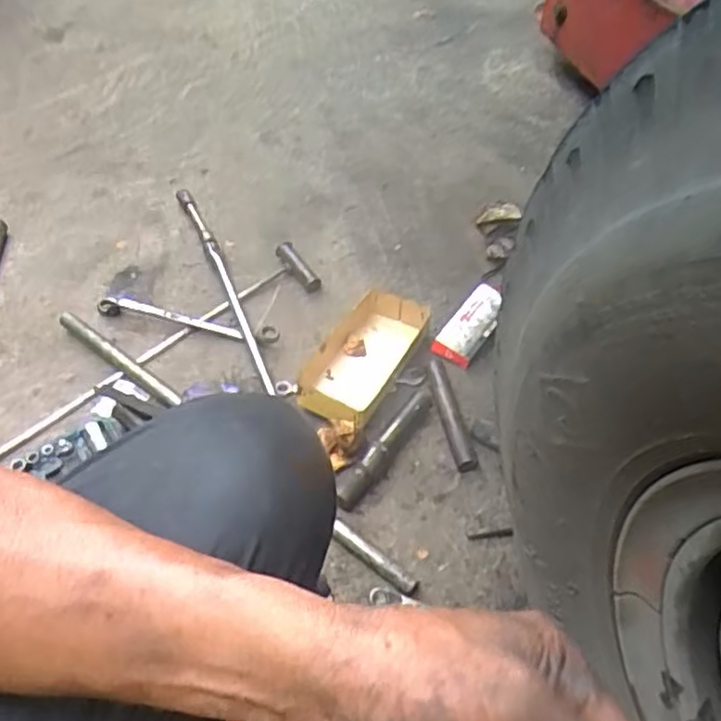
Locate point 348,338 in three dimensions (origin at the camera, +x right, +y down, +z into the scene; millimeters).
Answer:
(-15, -29, 918)

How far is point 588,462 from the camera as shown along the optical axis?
1.211 feet

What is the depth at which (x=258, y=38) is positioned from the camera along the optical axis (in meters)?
1.410

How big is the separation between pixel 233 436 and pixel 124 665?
0.371ft

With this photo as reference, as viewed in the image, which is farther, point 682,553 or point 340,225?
point 340,225

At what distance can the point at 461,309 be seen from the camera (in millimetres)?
946

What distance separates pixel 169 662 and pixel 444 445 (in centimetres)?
62.0

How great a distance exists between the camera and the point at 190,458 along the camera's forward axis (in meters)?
0.335

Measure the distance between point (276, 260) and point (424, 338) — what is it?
0.848 feet

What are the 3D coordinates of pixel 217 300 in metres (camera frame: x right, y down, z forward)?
(-0.205, -0.086, 0.987)

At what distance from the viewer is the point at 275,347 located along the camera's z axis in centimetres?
93.6

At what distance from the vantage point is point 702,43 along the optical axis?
0.750ft

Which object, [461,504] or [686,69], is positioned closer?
[686,69]

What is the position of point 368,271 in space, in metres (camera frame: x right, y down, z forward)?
(0.012, -0.134, 1.041)

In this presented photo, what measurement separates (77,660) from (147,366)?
0.683 metres

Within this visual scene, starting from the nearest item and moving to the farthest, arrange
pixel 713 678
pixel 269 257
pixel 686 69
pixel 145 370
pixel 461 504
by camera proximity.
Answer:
1. pixel 686 69
2. pixel 713 678
3. pixel 461 504
4. pixel 145 370
5. pixel 269 257

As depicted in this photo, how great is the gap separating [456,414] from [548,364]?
0.529 m

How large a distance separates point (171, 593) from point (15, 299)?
32.72 inches

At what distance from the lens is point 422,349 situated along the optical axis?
3.056 feet

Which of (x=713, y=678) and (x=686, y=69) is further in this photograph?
(x=713, y=678)

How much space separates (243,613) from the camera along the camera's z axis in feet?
0.831

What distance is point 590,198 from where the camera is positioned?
29.8cm

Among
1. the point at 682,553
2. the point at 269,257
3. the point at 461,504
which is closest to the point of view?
the point at 682,553
